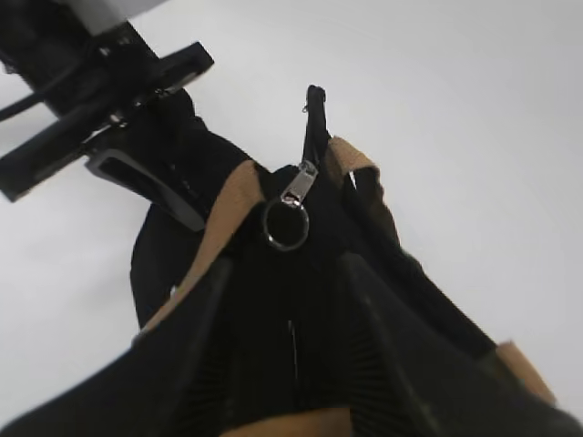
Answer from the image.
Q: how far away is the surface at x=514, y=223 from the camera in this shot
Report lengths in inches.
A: Roughly 16.4 inches from the viewpoint.
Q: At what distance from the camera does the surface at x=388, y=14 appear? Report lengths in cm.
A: Estimated at 59.8 centimeters.
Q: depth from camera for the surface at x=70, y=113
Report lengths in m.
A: About 0.215 meters from the camera.
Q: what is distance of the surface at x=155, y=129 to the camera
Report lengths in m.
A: The depth is 0.233 meters.
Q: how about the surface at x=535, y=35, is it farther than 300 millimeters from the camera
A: Yes
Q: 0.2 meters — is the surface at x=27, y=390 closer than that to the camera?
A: No
